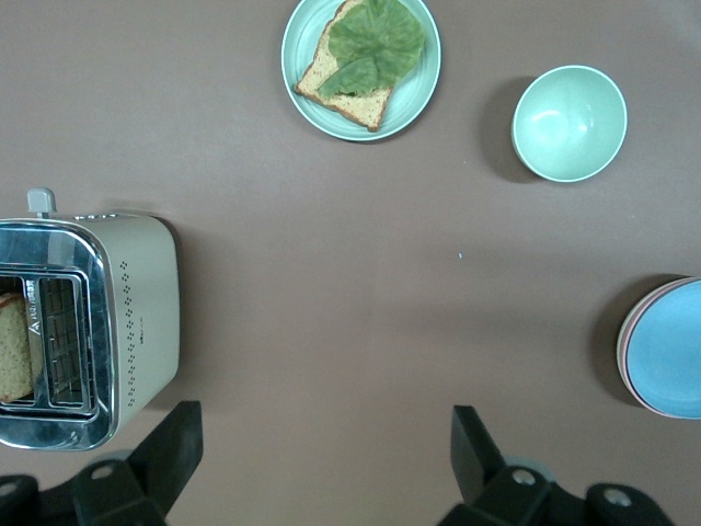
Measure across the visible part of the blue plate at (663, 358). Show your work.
Real size ~ 16.7 cm
Opposite edges: (663, 294), (663, 413)
Apparent size = 413 - 294 = 119 px
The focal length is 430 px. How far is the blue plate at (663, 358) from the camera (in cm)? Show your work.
Depth = focal length * real size / apparent size = 430 * 16.7 / 119 = 60.3 cm
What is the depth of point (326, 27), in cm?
52.2
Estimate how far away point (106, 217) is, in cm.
49.5
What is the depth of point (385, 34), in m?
0.516
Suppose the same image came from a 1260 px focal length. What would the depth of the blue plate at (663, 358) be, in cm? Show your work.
Depth = focal length * real size / apparent size = 1260 * 16.7 / 119 = 176.8 cm
